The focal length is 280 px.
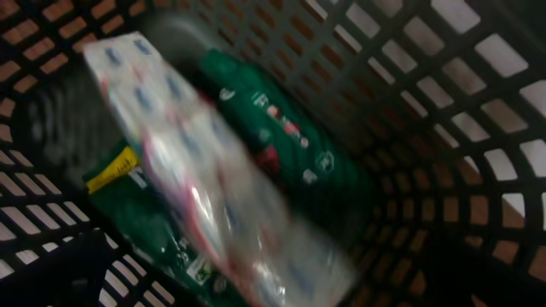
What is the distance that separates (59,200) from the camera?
242 mm

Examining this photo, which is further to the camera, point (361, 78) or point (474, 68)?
point (361, 78)

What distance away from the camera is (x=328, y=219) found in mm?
257

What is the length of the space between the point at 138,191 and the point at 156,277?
0.254 ft

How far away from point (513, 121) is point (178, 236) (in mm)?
246

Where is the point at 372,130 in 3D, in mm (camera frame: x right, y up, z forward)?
(94, 21, 256)

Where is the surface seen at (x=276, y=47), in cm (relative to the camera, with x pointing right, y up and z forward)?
(0.6, 9.9, 26.1)

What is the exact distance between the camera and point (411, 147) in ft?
0.78

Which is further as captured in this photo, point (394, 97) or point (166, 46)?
point (166, 46)

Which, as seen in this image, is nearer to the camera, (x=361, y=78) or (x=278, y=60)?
(x=361, y=78)

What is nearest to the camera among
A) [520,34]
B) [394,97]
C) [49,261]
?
[49,261]

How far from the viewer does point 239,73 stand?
10.82 inches

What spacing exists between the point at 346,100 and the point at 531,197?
0.14 meters

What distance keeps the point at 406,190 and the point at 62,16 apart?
1.148ft

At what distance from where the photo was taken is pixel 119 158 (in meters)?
0.24

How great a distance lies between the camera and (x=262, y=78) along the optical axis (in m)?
0.27

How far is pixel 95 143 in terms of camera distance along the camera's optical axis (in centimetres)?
29.5

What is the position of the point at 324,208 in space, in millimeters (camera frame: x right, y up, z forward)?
(49, -51, 252)

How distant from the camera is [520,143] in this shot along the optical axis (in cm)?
17.8

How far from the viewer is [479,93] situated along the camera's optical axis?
171 mm

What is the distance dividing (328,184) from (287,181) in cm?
3.9

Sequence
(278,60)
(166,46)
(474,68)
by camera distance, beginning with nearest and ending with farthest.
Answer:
1. (474,68)
2. (278,60)
3. (166,46)

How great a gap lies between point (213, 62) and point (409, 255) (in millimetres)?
259
